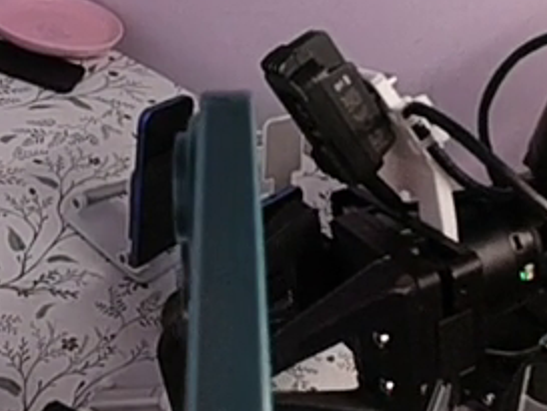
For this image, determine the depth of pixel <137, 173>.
Pixel <137, 173> sits about 55.0 centimeters away.
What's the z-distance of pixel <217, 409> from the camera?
Roughly 6.4 centimeters.
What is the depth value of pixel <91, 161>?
Approximately 71.7 centimeters.
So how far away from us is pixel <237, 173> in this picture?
It's about 8.5 centimeters away.
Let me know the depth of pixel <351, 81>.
The camera is 23.3 centimeters from pixel <351, 81>.
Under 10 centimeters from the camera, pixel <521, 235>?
No.
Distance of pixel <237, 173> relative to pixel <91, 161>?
They're about 66.2 centimeters apart.
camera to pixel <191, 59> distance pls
Its depth is about 94.2 centimeters.
